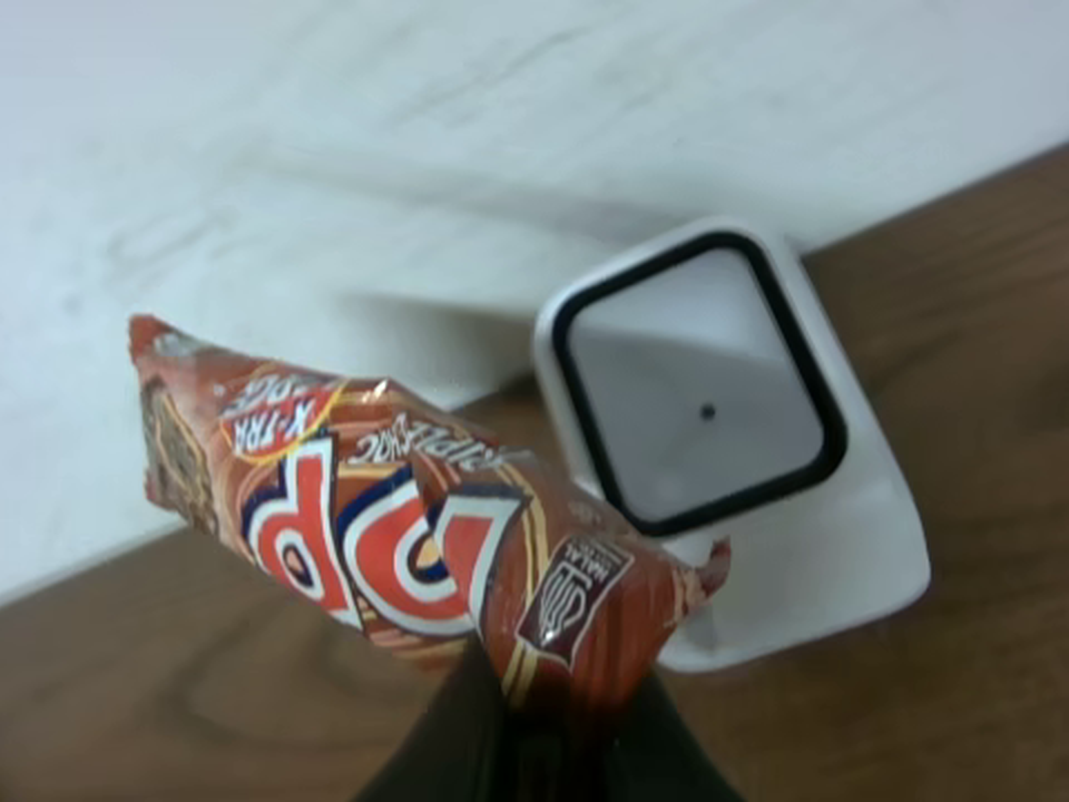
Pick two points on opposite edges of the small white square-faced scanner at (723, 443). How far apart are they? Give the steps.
Physical size ~ 13.5 cm
Edges: (633, 249), (813, 637)
Size in the image = sqrt((813 - 633)**2 + (637 - 249)**2) = 428 px
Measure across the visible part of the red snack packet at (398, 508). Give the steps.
Physical size ~ 3.2 cm
Edges: (342, 622), (446, 413)
Size in the image = sqrt((446 - 342)**2 + (622 - 413)**2) = 233 px
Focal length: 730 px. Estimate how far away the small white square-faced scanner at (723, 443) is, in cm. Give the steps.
Depth = focal length * physical size / size in the image = 730 * 13.5 / 428 = 23.0 cm
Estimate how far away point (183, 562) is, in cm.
39.0
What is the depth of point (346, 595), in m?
0.098
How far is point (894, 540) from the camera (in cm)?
19.0
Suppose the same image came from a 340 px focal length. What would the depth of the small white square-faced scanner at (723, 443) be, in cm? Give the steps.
Depth = focal length * physical size / size in the image = 340 * 13.5 / 428 = 10.7 cm
